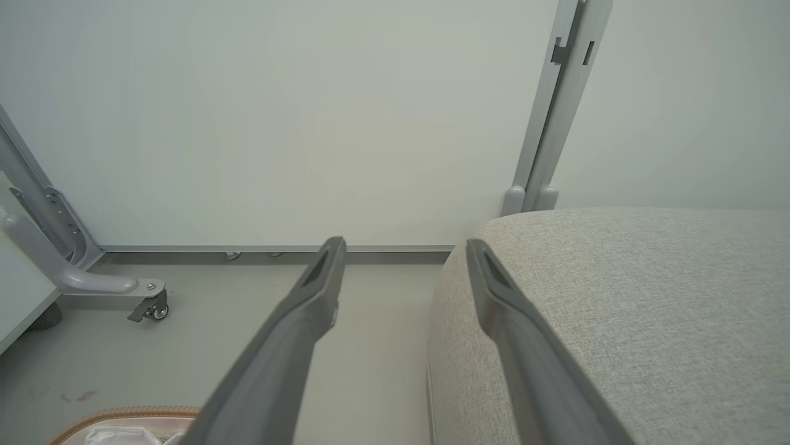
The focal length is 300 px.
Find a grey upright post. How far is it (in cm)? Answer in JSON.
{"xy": [555, 105], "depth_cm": 53.2}
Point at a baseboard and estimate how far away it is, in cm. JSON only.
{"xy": [379, 258], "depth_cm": 77.9}
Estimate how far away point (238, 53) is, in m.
0.466
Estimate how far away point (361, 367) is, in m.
0.548
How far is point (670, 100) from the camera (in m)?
0.516
